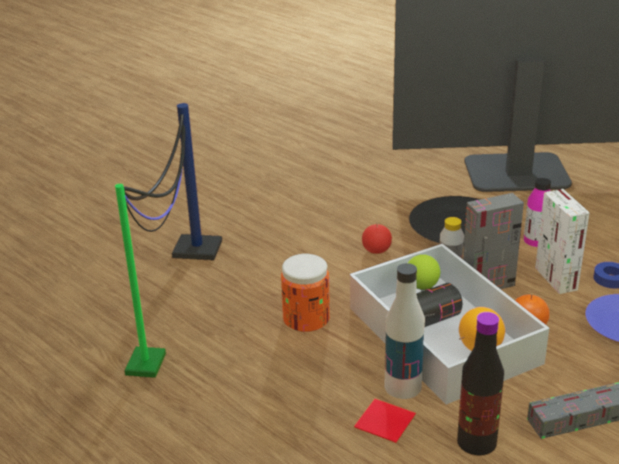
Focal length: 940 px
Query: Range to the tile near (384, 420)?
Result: 4.8 ft
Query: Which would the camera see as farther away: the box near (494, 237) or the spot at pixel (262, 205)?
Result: The spot at pixel (262, 205)
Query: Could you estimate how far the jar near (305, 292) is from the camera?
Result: 5.3 ft
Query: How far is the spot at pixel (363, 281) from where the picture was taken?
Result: 5.6 ft
